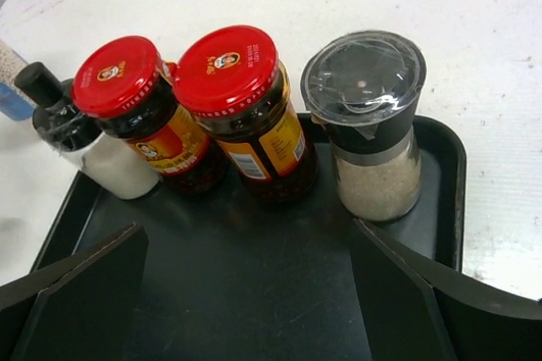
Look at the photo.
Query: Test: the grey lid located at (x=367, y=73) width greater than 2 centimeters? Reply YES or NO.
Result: YES.
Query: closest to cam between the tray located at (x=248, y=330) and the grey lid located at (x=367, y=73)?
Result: I'd say the grey lid.
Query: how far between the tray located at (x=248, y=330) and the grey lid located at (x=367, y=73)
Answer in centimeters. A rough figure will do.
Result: Around 20 centimeters.
